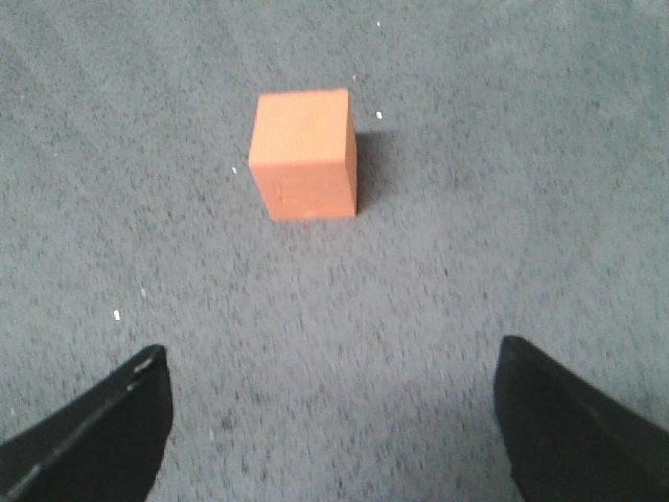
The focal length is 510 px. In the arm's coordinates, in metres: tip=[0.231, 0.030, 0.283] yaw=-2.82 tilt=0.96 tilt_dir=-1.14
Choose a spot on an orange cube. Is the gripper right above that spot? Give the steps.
Orange cube: at (303, 157)
Where the gripper would land: (399, 496)
Error right in the picture ≈ -0.038 m
Error up in the picture ≈ 0.175 m
Picture right, in the arm's axes = (cos(yaw), sin(yaw)) = (cos(-2.82), sin(-2.82)) = (-0.949, -0.316)
Picture up, in the arm's axes = (-sin(yaw), cos(yaw)) = (0.316, -0.949)
Move = error right * picture right + error up * picture up = -0.038 * (-0.949, -0.316) + 0.175 * (0.316, -0.949) = (0.091, -0.154) m
New position = tip + move = (0.231, 0.030) + (0.091, -0.154) = (0.322, -0.124) m
Distance to move = sqrt(0.091^2 + (-0.154)^2) = 0.179 m
Lined up (within 0.02 m)? 0.179 >= 0.02, so no
